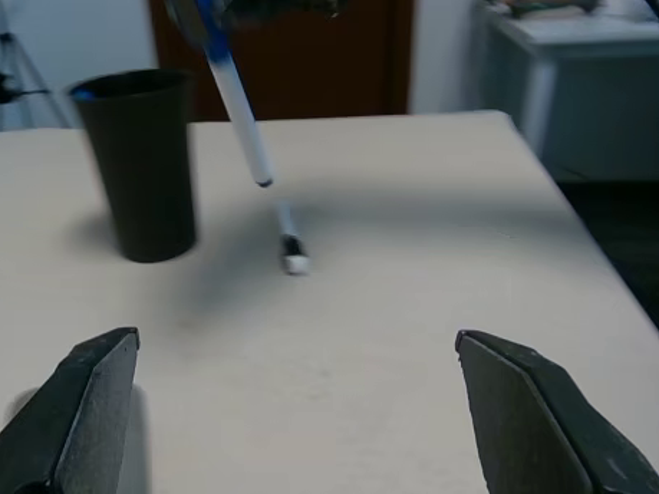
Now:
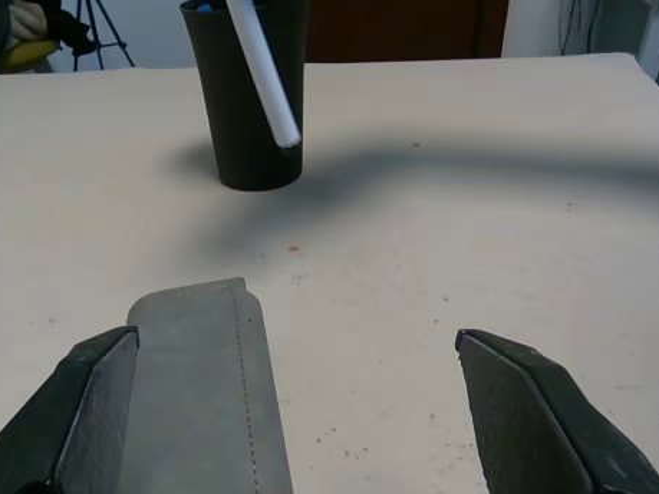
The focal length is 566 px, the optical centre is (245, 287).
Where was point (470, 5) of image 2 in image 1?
[379, 53]
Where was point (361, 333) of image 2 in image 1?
[244, 410]
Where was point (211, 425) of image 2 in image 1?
out of view
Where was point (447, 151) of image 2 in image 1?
[338, 215]
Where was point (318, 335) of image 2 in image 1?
[204, 414]
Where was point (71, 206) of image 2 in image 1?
out of view
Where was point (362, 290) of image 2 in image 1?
[249, 365]
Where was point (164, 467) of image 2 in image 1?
out of view
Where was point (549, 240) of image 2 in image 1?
[421, 305]
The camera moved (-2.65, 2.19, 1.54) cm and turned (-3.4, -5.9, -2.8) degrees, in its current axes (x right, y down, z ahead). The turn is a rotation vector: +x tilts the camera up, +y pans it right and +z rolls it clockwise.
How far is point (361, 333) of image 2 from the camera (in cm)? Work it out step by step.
Same point in image 1: (244, 410)
Lens distortion: small
With the camera's turn undone = (244, 410) rotated by (3.4, 5.9, 2.8) degrees = (297, 377)
Parallax in x = 297 − 361 = -64 px
Pixels from centre = 297 − 245 = 52 px
Depth = (focal length × move right − pixels from centre × move ahead) ÷ parallax = (566 × (-2.65) − 52 × 1.54) ÷ (-64) = (-1499.9 − 80.08) ÷ (-64) = -1579.98 ÷ (-64) = 24.7 cm
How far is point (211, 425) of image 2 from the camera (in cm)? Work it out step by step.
Same point in image 1: out of view, so can't triangulate
Depth ≈ 18.2 cm
